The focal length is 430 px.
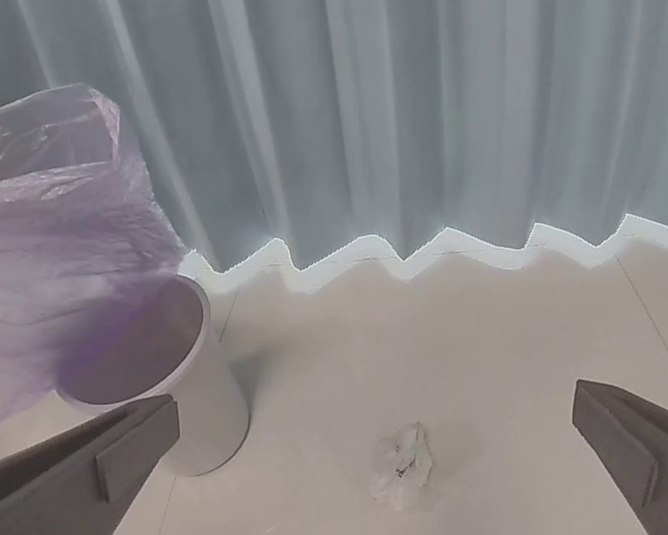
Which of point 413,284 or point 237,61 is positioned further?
point 413,284

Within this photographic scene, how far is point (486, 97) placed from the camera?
662 mm

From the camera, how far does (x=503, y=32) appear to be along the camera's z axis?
1.893ft

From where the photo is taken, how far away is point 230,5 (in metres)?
0.593

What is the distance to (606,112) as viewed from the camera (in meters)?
0.630

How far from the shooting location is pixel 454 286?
81.4cm

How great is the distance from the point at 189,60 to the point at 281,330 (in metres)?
0.519

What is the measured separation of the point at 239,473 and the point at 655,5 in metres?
0.966

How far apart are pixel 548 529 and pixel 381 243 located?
0.633m

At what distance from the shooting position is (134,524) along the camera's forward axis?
0.572 metres

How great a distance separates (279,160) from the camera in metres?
0.769

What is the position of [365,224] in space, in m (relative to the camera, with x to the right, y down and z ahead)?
(0.068, -0.091, 0.921)

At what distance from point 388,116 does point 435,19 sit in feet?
0.590

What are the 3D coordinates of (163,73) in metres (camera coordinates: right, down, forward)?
(-0.303, -0.324, 0.677)

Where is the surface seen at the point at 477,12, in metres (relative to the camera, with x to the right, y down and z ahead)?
(0.218, -0.386, 0.560)

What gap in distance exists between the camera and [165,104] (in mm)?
714

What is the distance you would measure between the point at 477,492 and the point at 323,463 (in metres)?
0.217

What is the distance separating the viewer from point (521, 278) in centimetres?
79.2

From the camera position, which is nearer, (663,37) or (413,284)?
(663,37)

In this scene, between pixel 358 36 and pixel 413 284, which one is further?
pixel 413 284

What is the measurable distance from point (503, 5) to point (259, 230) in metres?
0.665
